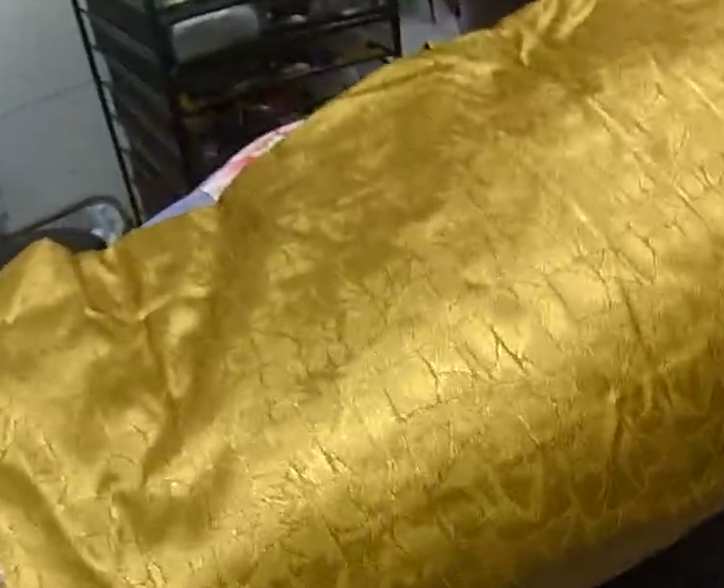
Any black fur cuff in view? No
